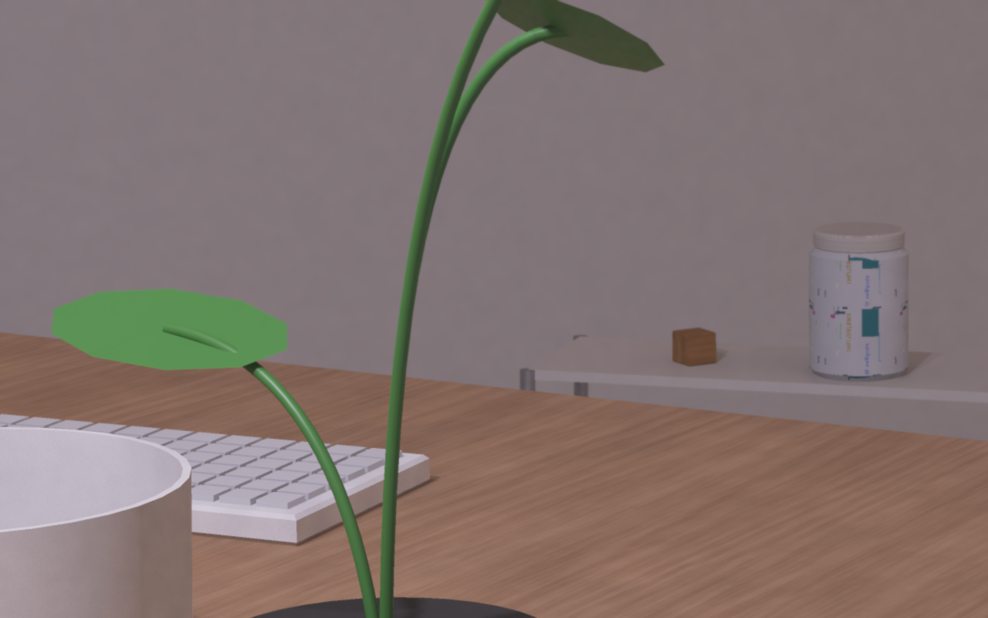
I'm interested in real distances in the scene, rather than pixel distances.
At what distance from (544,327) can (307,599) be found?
11.432 feet

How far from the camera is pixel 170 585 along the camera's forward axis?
47.16 inches

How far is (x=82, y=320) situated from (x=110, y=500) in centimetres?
23.3

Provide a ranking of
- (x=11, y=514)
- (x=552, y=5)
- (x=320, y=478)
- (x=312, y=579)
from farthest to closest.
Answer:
(x=320, y=478), (x=312, y=579), (x=11, y=514), (x=552, y=5)

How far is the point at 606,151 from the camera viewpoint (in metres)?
4.888

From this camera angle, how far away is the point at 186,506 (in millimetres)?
1212

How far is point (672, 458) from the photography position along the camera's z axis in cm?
165.0

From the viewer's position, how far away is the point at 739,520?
60.11 inches

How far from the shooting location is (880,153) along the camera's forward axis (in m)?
5.097

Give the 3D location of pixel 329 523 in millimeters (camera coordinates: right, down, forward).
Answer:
(-73, 96, 1520)

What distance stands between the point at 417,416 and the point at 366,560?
753 millimetres

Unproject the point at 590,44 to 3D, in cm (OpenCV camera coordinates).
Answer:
(2.7, -7.3, 94.0)

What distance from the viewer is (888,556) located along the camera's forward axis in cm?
145.9

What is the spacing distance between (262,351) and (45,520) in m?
0.305

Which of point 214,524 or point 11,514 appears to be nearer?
point 11,514

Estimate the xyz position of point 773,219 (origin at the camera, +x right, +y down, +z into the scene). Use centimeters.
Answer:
(41.4, -13.3, 503.1)

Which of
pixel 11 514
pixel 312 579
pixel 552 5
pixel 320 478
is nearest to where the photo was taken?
pixel 552 5

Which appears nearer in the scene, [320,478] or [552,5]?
[552,5]

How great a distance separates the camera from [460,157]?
4785 millimetres

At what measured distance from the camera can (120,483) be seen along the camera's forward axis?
4.211 feet

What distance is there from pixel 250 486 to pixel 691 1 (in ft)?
11.287

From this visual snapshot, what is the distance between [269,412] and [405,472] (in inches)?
7.92
